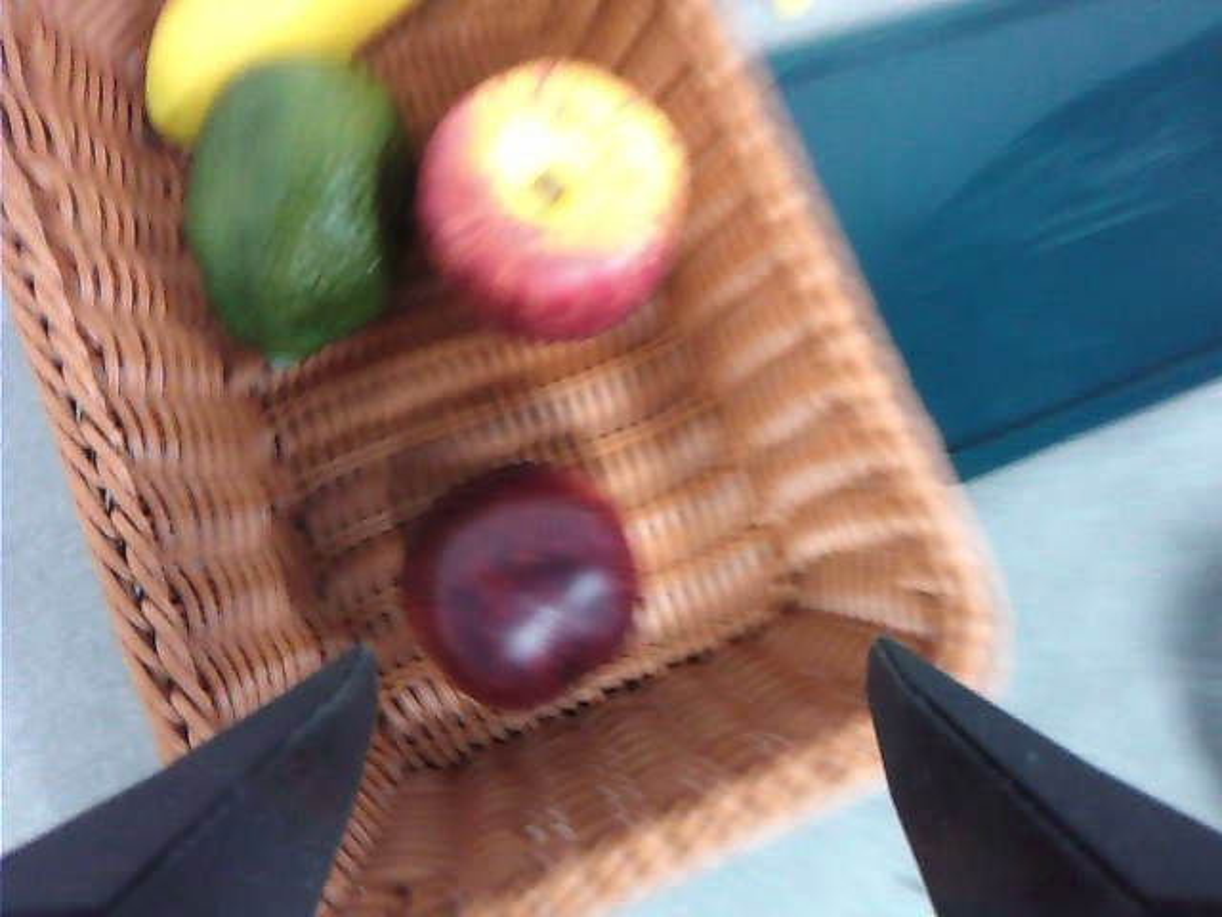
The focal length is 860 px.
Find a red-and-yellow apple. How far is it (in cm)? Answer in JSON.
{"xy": [550, 190], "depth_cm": 21.0}
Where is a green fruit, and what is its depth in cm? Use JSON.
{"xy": [293, 201], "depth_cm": 21.5}
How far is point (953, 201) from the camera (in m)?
0.303
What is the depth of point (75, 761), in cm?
24.6
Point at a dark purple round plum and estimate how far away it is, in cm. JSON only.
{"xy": [522, 583], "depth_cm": 20.0}
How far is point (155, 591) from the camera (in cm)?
19.8
